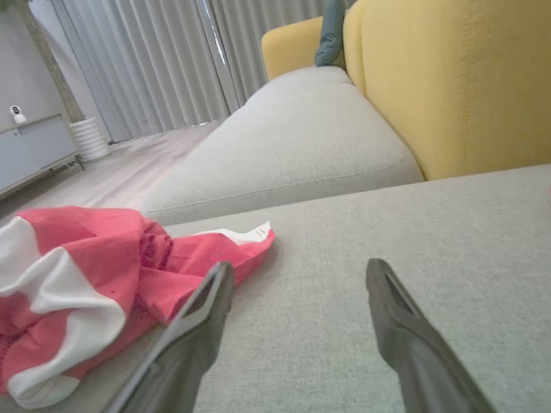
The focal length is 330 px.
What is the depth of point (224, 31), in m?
3.30
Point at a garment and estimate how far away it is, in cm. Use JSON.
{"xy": [78, 275], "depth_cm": 21.1}
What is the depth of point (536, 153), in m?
0.46
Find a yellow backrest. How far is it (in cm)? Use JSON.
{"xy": [513, 69], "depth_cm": 41.5}
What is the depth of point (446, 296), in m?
0.21
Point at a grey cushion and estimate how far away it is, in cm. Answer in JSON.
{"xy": [305, 146], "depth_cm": 66.3}
